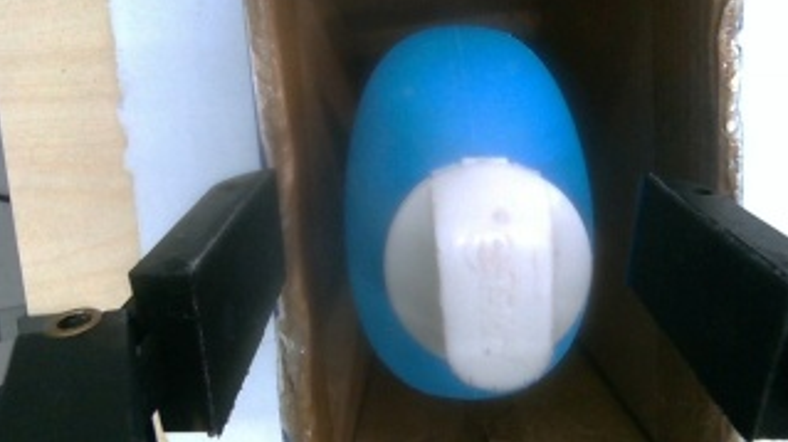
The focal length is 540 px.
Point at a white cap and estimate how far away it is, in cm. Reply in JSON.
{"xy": [487, 250], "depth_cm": 7.5}
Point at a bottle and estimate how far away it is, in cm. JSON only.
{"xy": [465, 181], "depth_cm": 8.1}
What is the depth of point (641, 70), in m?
0.142
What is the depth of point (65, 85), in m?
0.298
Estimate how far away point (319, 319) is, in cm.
13.2
